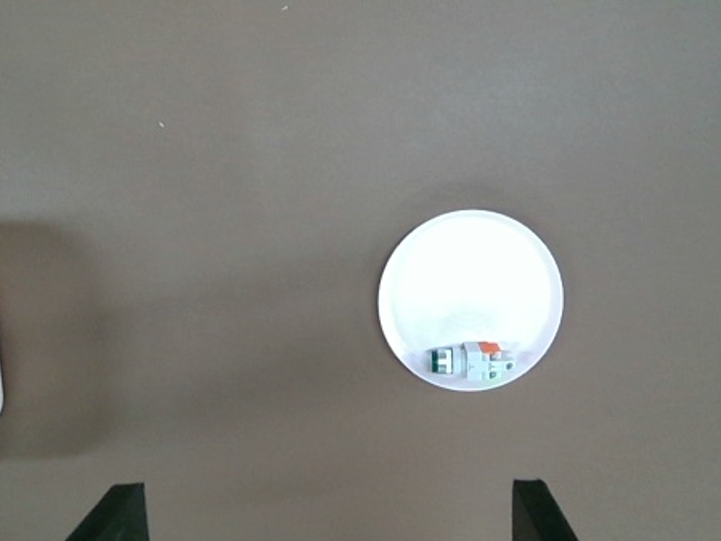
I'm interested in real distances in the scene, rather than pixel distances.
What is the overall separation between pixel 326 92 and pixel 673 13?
34.9cm

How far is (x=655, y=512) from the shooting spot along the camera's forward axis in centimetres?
67.1

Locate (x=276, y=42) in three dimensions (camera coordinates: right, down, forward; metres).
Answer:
(-0.082, -0.225, 0.612)

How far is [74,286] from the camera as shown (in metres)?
0.65

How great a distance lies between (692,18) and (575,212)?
0.22m

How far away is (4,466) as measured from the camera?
2.247 ft

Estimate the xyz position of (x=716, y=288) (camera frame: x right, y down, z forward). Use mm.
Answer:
(370, 18, 633)

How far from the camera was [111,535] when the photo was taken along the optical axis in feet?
0.42

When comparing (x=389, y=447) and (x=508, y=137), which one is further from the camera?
(x=389, y=447)

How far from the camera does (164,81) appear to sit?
62.1cm

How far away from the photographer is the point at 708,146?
61.3 cm

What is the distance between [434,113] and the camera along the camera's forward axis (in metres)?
0.62

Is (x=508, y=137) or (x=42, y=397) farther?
(x=42, y=397)

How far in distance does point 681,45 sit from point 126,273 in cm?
60.6

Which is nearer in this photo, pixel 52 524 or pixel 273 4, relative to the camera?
pixel 273 4

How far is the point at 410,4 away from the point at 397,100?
9.3 cm

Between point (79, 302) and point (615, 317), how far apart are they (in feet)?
1.84

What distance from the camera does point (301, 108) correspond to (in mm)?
621

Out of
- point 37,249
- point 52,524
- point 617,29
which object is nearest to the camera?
point 617,29

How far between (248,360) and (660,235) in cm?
44.7

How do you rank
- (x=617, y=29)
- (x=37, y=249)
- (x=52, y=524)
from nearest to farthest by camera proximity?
(x=617, y=29) < (x=37, y=249) < (x=52, y=524)

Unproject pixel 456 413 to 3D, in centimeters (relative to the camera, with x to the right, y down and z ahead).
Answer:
(10.3, 15.2, 66.1)

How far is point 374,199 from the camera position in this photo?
632 mm
